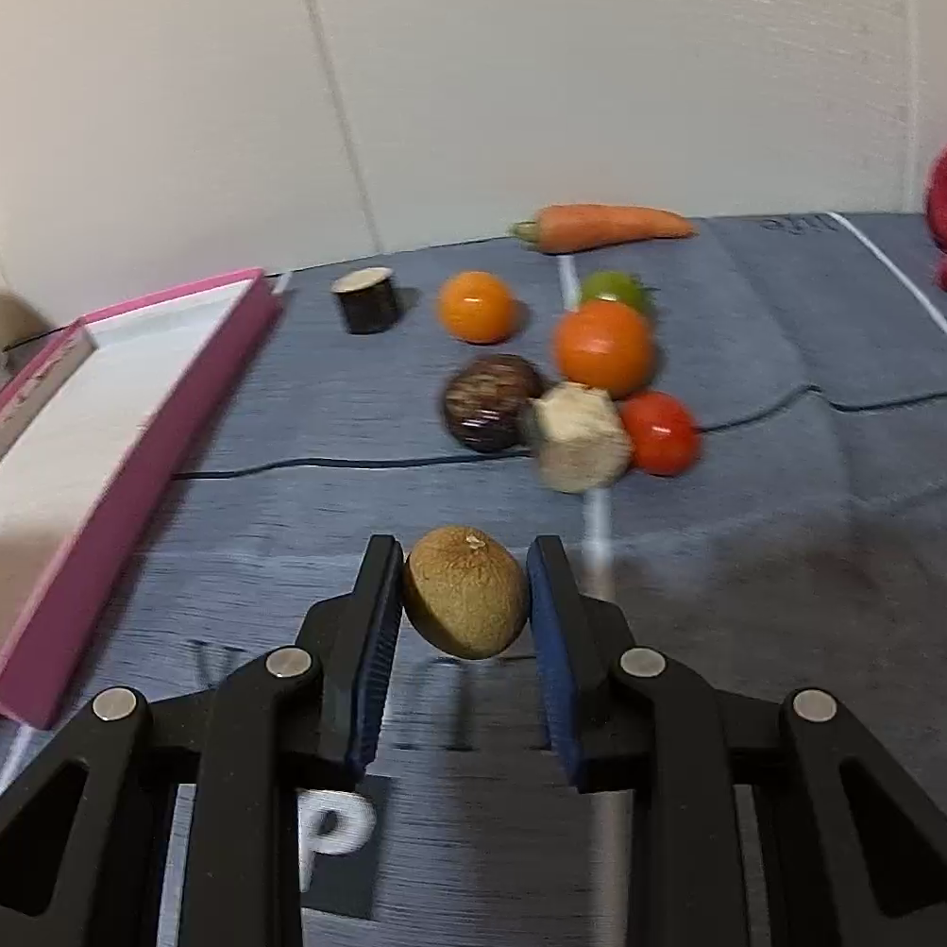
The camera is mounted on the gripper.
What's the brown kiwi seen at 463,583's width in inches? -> approximately 1.1 inches
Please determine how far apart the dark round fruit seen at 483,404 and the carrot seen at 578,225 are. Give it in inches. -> approximately 6.7 inches
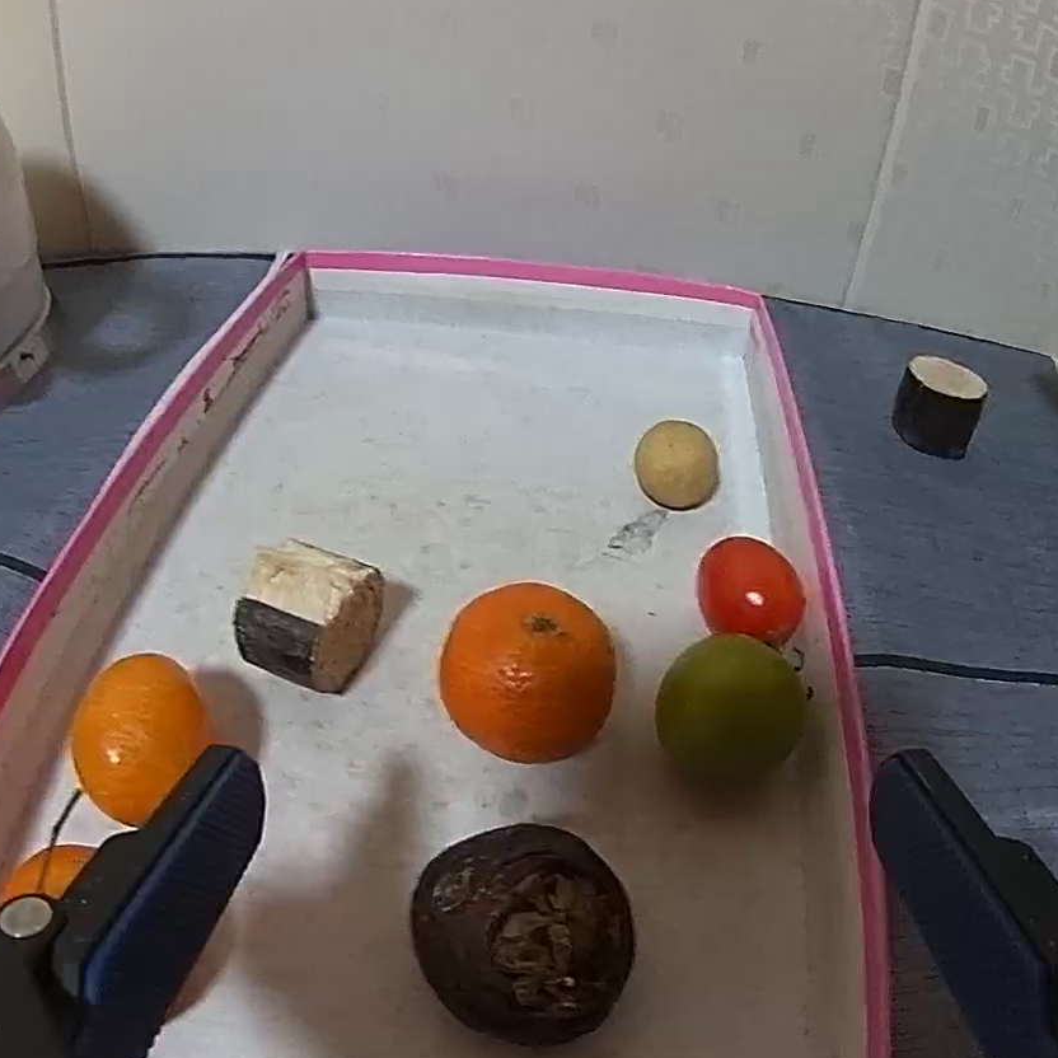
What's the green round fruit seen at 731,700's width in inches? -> approximately 1.3 inches
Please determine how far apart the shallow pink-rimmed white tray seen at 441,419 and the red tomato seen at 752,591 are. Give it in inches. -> approximately 5.0 inches
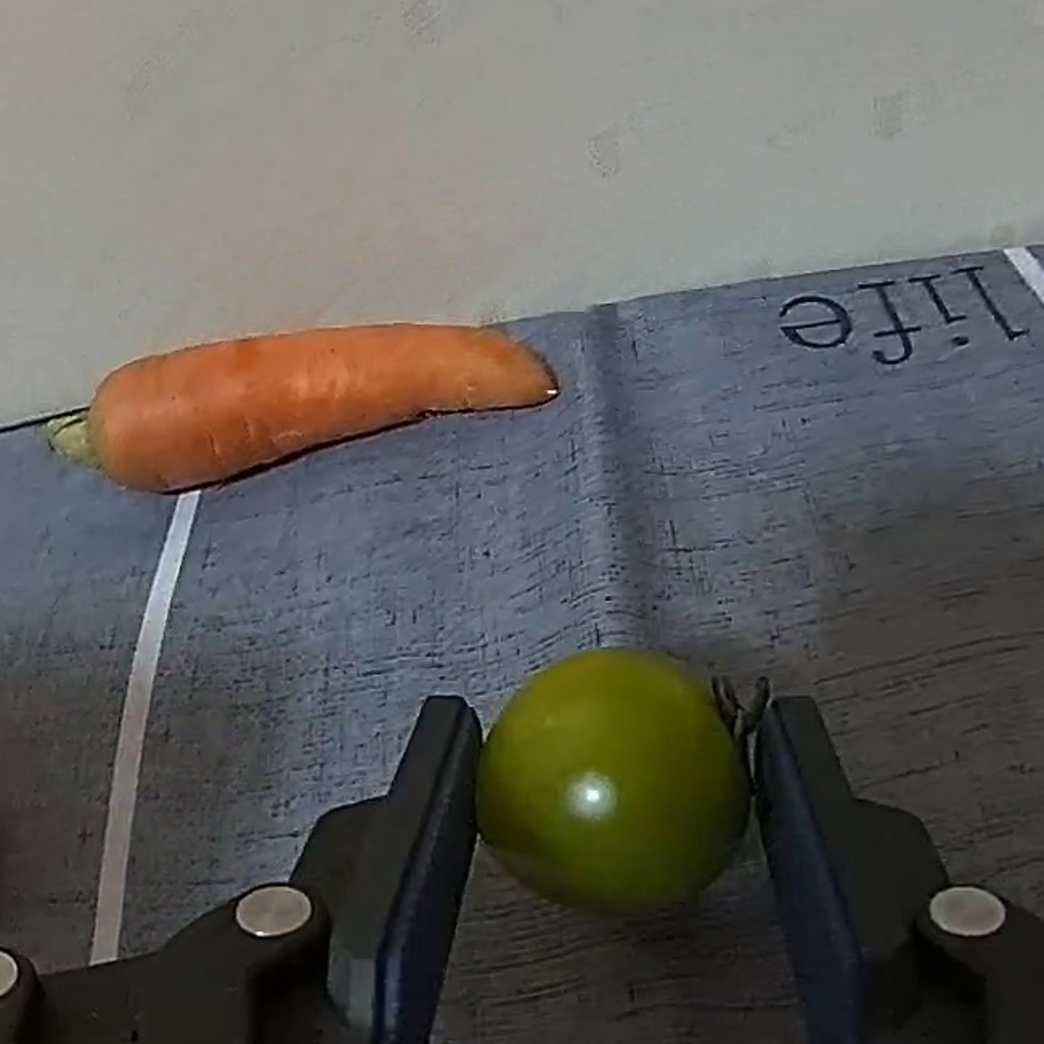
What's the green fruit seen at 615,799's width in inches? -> approximately 1.2 inches
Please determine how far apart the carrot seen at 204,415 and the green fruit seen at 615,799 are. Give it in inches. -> approximately 5.0 inches
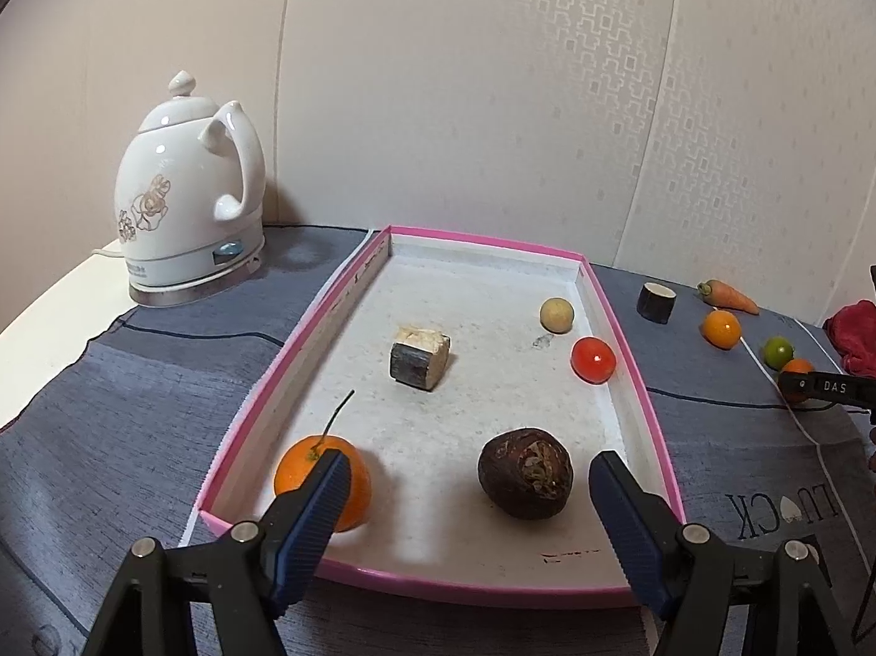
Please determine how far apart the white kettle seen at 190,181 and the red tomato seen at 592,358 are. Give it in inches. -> approximately 12.5 inches
